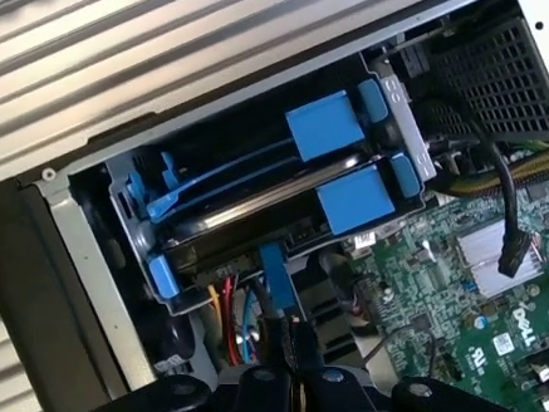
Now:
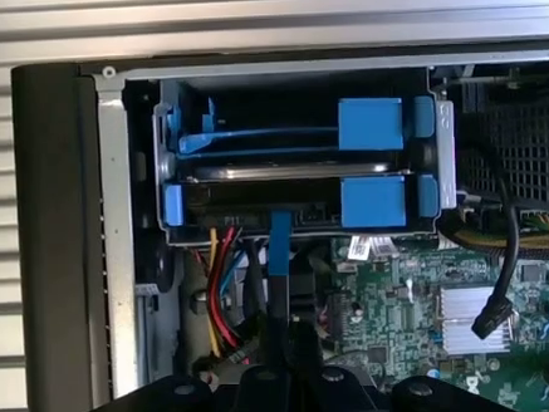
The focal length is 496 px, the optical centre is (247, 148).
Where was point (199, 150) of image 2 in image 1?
[170, 207]
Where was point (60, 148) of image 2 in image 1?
[30, 266]
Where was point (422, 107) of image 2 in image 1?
[368, 92]
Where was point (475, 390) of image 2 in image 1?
[525, 320]
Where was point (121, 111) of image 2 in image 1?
[75, 207]
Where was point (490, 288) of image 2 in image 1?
[502, 222]
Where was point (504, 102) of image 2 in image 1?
[448, 49]
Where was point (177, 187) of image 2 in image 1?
[160, 258]
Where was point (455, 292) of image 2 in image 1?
[471, 236]
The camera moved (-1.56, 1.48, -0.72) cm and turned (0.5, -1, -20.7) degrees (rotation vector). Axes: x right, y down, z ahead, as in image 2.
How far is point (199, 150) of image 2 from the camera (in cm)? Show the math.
Match in image 1: (170, 207)
Lens distortion: small
Corrected for the turn = (170, 207) rotated by (-0.5, 1, 20.7) degrees = (162, 182)
Shift in x = 162 − 199 = -37 px
Pixels from centre = 162 − 247 = -85 px
Depth = (focal length × move right − pixels from centre × move ahead) ÷ shift = (496 × (-1.56) − (-85) × (-0.72)) ÷ (-37) = (-773.76 − 61.2) ÷ (-37) = -834.96 ÷ (-37) = 22.6 cm
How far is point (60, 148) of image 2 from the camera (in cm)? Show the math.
Match in image 1: (30, 266)
Lens distortion: small
Corrected for the turn = (30, 266) rotated by (-0.5, 1, 20.7) degrees = (12, 187)
Shift in x = 12 − 60 = -48 px
Pixels from centre = 12 − 247 = -235 px
Depth = (focal length × move right − pixels from centre × move ahead) ÷ shift = (496 × (-1.56) − (-235) × (-0.72)) ÷ (-48) = (-773.76 − 169.2) ÷ (-48) = -942.96 ÷ (-48) = 19.6 cm
